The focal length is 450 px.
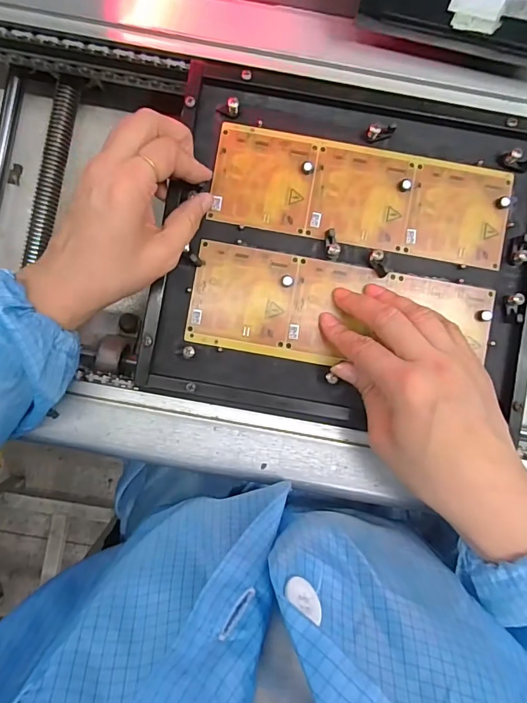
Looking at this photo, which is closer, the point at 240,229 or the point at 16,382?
the point at 16,382

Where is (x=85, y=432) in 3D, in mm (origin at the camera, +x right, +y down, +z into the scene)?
(-123, 55, 311)

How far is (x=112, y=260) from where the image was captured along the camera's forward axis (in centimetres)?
25.8

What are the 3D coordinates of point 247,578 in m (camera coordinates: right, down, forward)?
(-0.007, 0.102, 0.211)

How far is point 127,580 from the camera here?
23.0 cm

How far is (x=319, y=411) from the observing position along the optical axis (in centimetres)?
32.5

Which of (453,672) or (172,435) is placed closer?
(453,672)

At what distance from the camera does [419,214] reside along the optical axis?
0.32 metres

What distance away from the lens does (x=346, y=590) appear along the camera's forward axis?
221 millimetres

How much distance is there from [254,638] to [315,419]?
15.7cm

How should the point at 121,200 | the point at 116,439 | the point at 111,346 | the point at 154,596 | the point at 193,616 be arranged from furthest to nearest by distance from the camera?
the point at 111,346, the point at 116,439, the point at 121,200, the point at 154,596, the point at 193,616

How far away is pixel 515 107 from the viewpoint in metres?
0.31

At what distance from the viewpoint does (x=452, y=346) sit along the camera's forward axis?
270 millimetres

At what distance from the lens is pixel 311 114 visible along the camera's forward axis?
31.9 cm

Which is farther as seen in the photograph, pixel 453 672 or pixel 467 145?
pixel 467 145

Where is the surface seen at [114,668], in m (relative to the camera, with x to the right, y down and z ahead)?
(-0.063, 0.133, 0.196)

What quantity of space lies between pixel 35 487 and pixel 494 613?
0.99 meters

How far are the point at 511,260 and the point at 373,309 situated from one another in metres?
0.12

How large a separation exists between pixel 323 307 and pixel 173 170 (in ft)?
0.45

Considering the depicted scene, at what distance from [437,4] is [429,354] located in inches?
8.52

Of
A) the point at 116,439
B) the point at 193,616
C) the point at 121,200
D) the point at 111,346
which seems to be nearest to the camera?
the point at 193,616

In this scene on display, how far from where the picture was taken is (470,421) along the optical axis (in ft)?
0.84

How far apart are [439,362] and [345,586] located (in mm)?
128
